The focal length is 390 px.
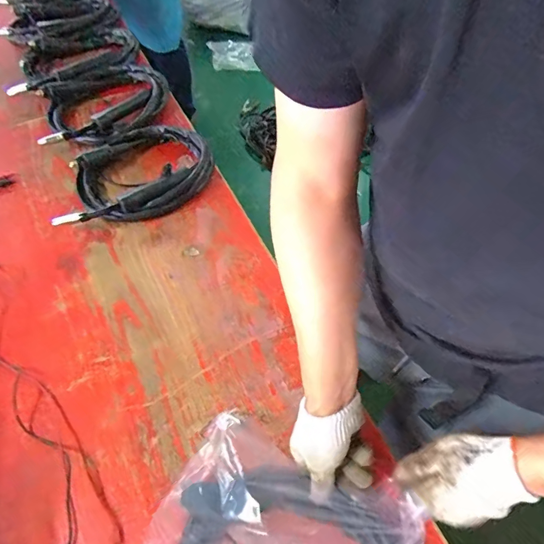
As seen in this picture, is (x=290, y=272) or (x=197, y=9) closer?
(x=290, y=272)

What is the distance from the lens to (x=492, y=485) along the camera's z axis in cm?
38.2

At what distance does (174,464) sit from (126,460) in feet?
0.223

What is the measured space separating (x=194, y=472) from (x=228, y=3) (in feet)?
8.609

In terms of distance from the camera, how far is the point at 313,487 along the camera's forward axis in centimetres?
46.9

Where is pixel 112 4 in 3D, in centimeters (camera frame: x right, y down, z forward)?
(-47.8, -79.9, 120.7)

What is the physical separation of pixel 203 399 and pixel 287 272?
271mm

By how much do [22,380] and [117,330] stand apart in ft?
0.498

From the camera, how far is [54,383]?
0.589 m

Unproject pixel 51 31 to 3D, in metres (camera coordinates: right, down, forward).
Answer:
(-0.593, -0.645, 1.077)

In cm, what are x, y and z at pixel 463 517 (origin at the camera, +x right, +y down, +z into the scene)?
(19.5, 25.1, 39.5)

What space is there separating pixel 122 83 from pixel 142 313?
2.096 feet

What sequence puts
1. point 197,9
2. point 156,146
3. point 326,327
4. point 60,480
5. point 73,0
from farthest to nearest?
1. point 197,9
2. point 73,0
3. point 156,146
4. point 60,480
5. point 326,327

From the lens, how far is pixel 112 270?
0.718 metres

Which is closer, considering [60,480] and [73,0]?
[60,480]

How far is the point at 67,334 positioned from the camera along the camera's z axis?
63.7cm

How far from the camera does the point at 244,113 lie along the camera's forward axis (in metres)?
2.082

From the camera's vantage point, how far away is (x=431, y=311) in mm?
395

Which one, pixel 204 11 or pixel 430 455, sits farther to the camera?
pixel 204 11

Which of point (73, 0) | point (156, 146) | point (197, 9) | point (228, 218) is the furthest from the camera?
point (197, 9)

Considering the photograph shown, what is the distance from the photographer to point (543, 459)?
14.32 inches

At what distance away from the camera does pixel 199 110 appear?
196.2 centimetres

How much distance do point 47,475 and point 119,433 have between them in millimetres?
101
